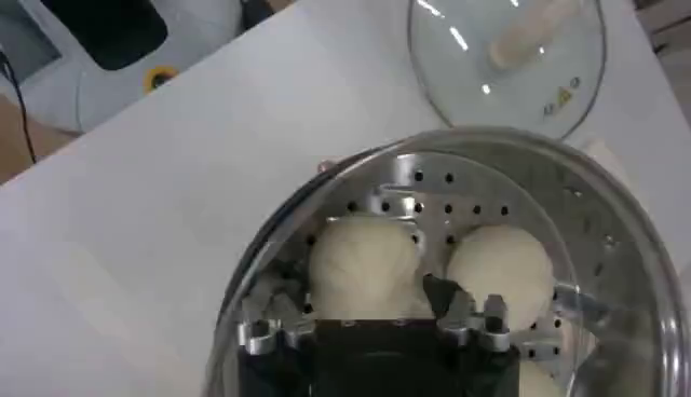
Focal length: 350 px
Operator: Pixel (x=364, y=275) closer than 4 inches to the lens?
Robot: no
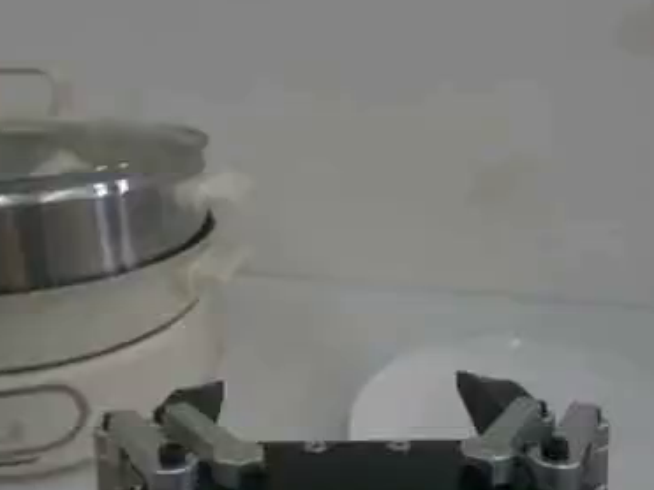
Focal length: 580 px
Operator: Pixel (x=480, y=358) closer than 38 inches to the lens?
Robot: yes
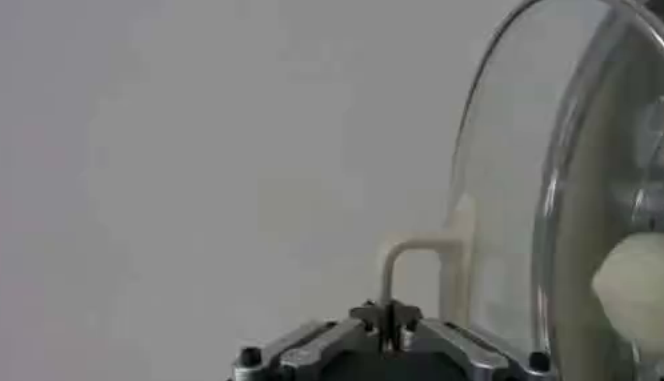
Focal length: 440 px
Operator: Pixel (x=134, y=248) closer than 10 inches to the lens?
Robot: no
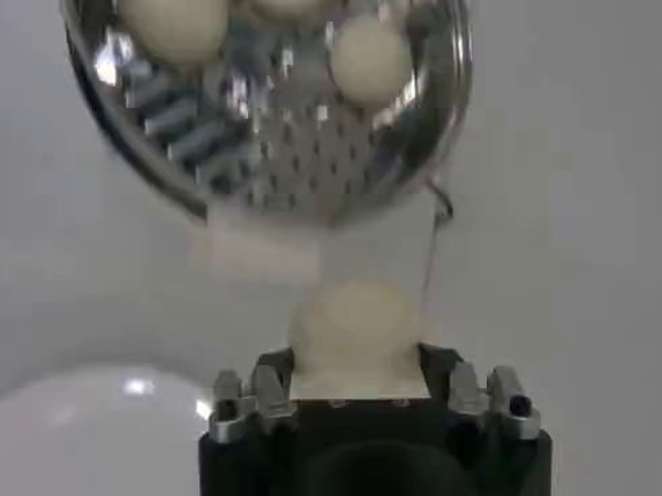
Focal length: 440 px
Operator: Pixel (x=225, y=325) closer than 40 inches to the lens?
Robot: yes
